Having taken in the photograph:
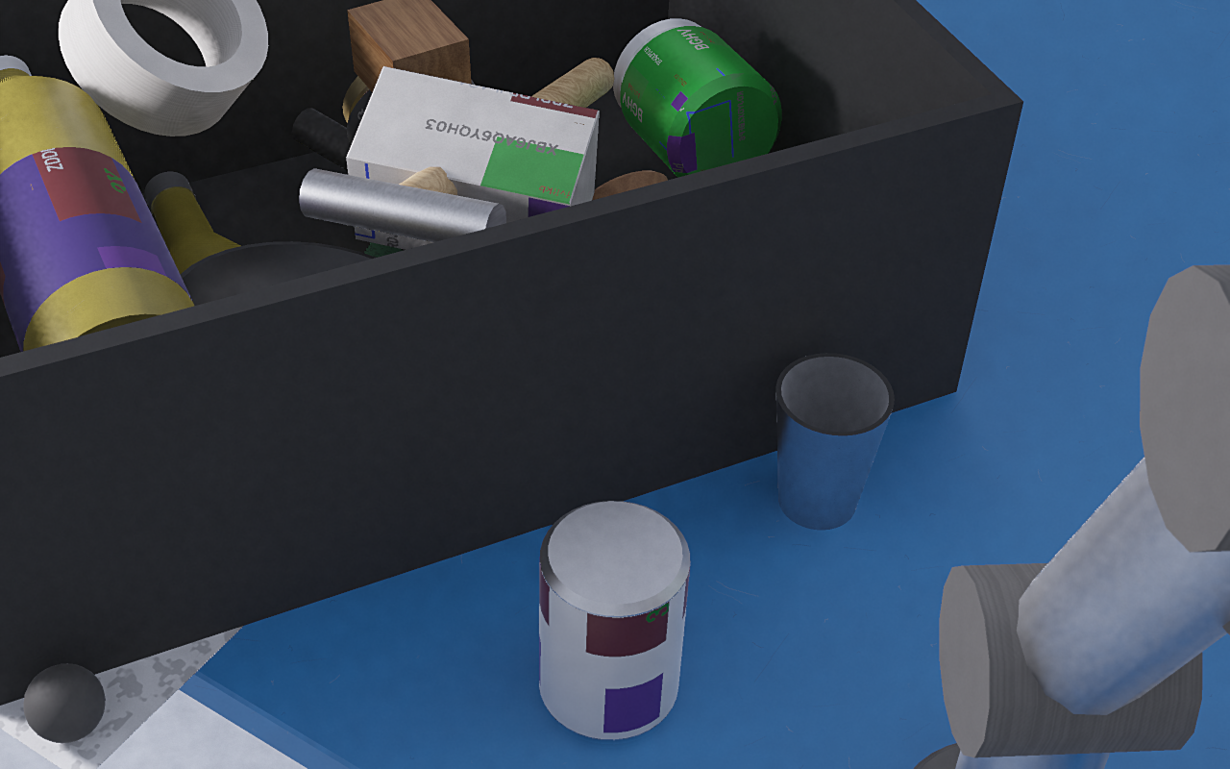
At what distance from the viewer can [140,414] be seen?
0.84 m

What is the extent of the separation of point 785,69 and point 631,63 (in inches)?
4.23

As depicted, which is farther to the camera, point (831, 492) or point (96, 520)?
point (831, 492)

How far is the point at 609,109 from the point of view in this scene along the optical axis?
52.14 inches

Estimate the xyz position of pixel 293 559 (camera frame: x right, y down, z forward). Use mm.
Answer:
(-172, 94, 956)

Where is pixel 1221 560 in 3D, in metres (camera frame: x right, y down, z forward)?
(0.189, 0.055, 0.557)

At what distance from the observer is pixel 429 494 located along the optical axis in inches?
38.15

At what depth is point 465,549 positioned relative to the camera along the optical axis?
3.325 ft

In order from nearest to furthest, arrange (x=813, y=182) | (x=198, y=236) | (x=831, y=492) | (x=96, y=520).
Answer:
(x=96, y=520), (x=813, y=182), (x=831, y=492), (x=198, y=236)

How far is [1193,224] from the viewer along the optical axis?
1.25 metres

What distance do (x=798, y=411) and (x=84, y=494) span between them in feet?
1.32

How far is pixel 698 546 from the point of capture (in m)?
1.02

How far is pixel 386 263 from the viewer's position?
856 mm

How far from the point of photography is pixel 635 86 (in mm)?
1147

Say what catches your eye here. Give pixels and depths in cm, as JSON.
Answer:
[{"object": "ball", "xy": [64, 703], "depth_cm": 89.0}, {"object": "can", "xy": [611, 618], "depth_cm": 85.4}]

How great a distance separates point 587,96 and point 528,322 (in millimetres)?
271

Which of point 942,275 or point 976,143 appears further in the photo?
point 942,275

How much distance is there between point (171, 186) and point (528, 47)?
289 mm
